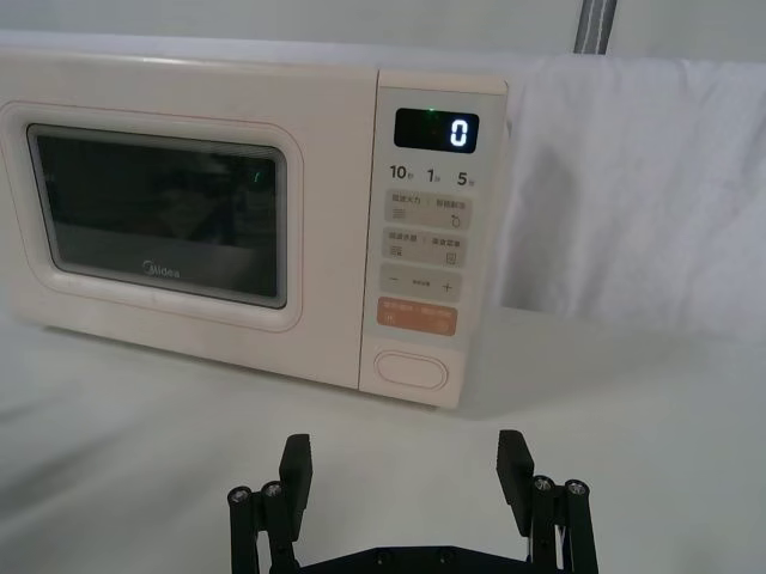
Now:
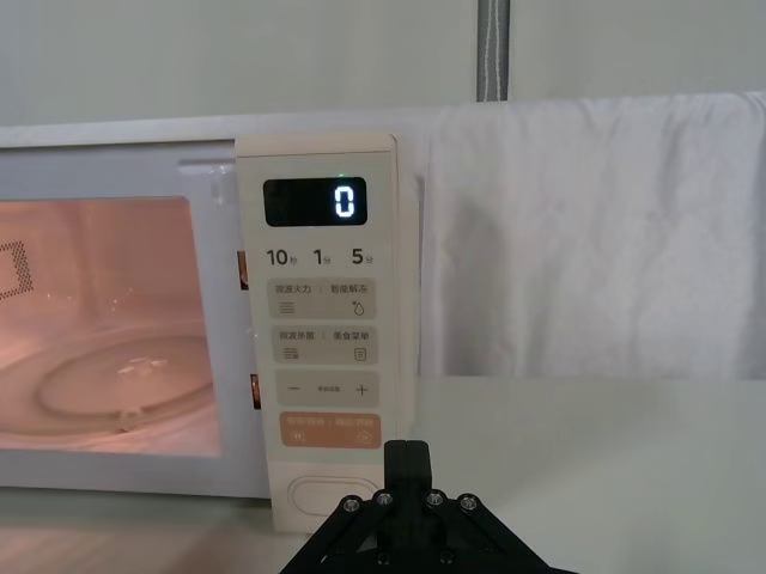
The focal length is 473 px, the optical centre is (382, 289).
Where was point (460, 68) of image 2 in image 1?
[563, 16]
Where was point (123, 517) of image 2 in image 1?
[240, 365]
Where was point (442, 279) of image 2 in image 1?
[512, 220]
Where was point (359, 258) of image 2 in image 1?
[463, 181]
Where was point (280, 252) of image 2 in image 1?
[401, 168]
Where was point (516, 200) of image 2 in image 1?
[596, 154]
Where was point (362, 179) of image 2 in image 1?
[476, 116]
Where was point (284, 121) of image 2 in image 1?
[389, 54]
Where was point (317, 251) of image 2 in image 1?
[430, 171]
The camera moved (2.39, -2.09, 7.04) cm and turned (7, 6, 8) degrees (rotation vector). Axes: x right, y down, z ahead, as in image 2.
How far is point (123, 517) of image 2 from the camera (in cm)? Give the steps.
Same point in image 1: (240, 365)
Lens distortion: small
Without the rotation = (240, 365) rotated by (-7, -6, -8) degrees = (196, 454)
Shift in x = 196 − 123 = 73 px
Pixels from centre = 196 − 382 = -186 px
Depth = (focal length × move right − pixels from centre × move ahead) / shift = (473 × 2.39 − (-186) × 7.04) / 73 = (1130.47 − (-1309.44)) / 73 = 2439.91 / 73 = 33.4 cm
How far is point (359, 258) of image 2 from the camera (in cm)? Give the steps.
Same point in image 1: (463, 181)
Lens distortion: small
Without the rotation = (463, 181) rotated by (-7, -6, -8) degrees = (400, 235)
Shift in x = 400 − 359 = 41 px
Pixels from centre = 400 − 382 = 18 px
Depth = (focal length × move right − pixels from centre × move ahead) / shift = (473 × 2.39 − 18 × 7.04) / 41 = (1130.47 − 126.72) / 41 = 1003.75 / 41 = 24.5 cm
